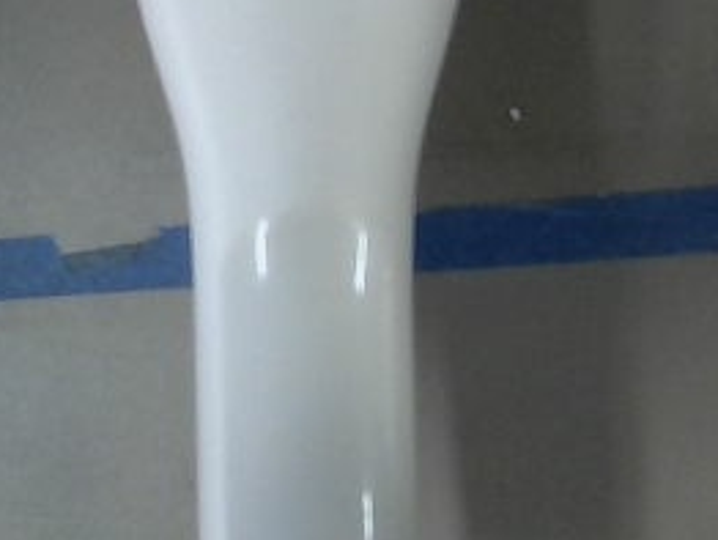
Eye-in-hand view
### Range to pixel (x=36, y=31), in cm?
roughly 18.2 centimetres

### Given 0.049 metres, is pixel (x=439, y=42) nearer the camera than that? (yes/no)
no

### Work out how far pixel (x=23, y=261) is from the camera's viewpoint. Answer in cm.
roughly 19.3 centimetres

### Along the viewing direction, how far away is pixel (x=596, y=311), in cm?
roughly 19.5 centimetres

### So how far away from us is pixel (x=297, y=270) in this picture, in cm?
roughly 11.5 centimetres

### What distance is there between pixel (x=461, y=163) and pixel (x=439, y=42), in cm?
roughly 6.5 centimetres

